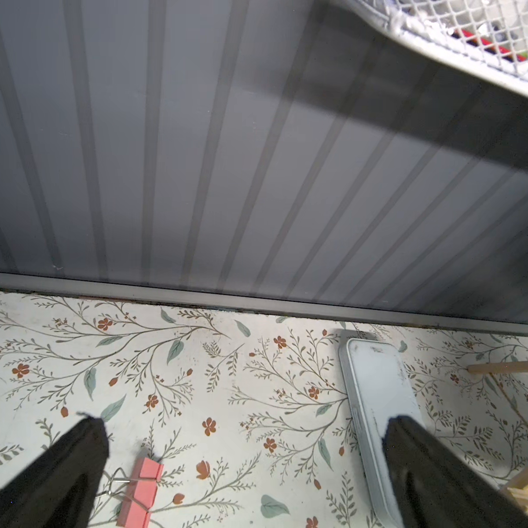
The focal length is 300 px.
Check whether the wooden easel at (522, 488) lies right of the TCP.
yes
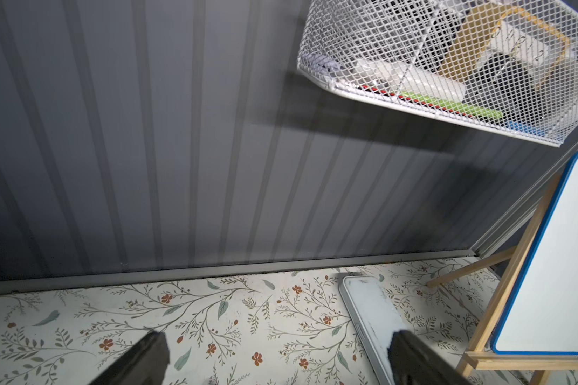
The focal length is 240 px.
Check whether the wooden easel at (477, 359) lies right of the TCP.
yes
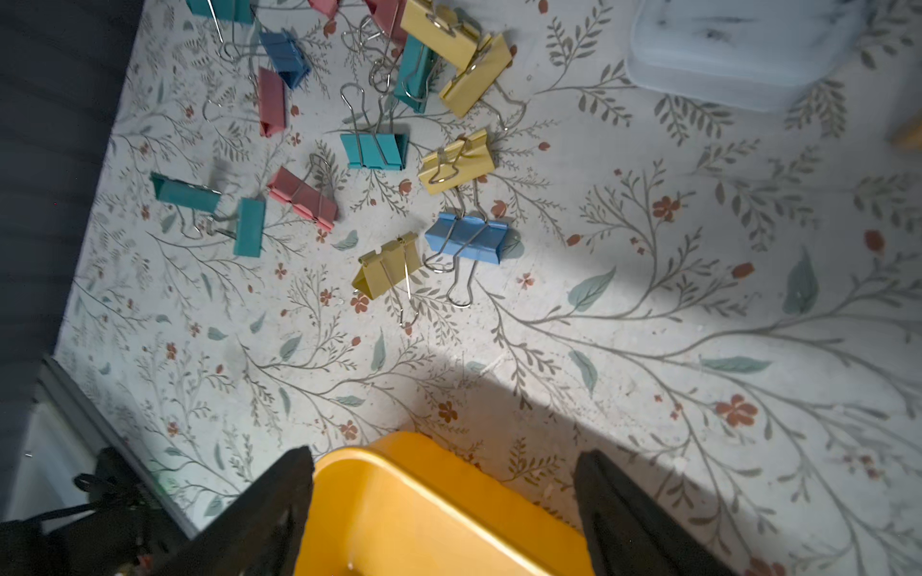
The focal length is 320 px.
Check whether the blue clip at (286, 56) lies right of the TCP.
no
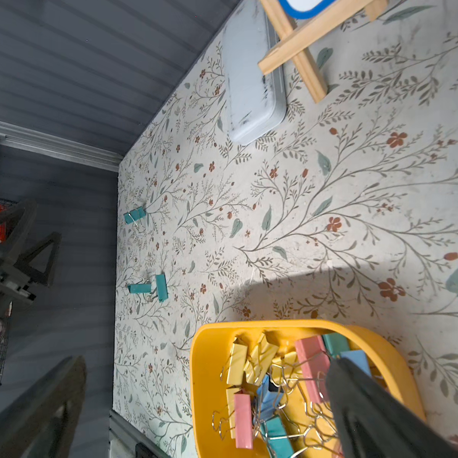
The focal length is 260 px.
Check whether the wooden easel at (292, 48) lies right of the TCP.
yes
